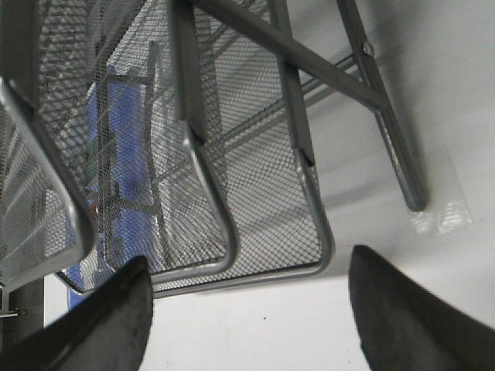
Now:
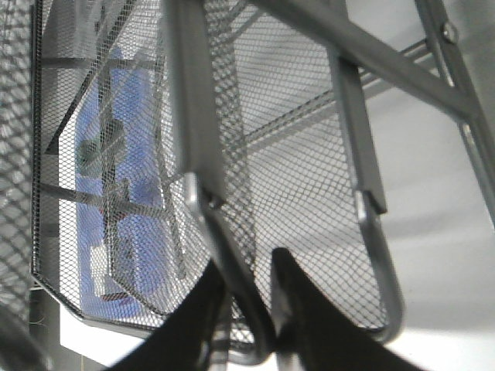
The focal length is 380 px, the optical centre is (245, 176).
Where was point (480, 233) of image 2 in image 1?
[394, 194]
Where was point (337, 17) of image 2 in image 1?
[282, 34]
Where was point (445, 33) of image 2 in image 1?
[364, 49]
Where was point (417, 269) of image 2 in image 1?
[353, 228]
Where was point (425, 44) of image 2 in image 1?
[352, 58]
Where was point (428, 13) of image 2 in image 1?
[352, 36]
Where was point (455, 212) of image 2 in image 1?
[378, 181]
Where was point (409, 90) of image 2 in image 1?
[336, 87]
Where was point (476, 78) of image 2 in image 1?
[388, 83]
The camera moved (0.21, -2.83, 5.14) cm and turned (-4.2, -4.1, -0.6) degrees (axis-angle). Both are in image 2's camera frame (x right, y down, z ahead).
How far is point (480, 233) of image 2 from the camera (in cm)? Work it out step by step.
Match in image 1: (394, 194)
Lens distortion: small
Corrected for the turn = (394, 194) rotated by (4.2, 4.1, 0.6) degrees = (426, 168)
Disparity in y = 168 - 233 = -65 px
Pixels from centre = 168 - 176 = -8 px
Depth = (focal length × move down - pixels from centre × move ahead) / disparity = (380 × (-2.83) - (-8) × 5.14) / (-65) = (-1075.4 - (-41.12)) / (-65) = -1034.28 / (-65) = 15.9 cm
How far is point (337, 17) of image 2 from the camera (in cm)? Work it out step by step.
Match in image 1: (282, 34)
Lens distortion: small
Corrected for the turn = (282, 34) rotated by (4.2, 4.1, 0.6) degrees = (313, 0)
Disparity in x = 313 - 337 = -24 px
Pixels from centre = 313 - 245 = 68 px
Depth = (focal length × move right - pixels from centre × move ahead) / disparity = (380 × 0.21 - 68 × 5.14) / (-24) = (79.8 - 349.52) / (-24) = -269.72 / (-24) = 11.2 cm
